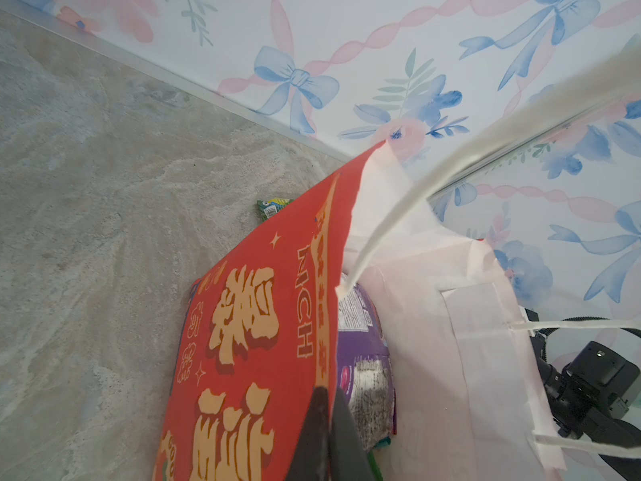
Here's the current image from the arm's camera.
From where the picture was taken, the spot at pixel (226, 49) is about 39.4cm away.
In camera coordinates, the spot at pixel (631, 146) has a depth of 49.3cm.
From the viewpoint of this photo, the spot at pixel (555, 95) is 51.1cm away.
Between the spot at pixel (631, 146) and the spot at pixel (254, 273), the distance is 74.5cm.
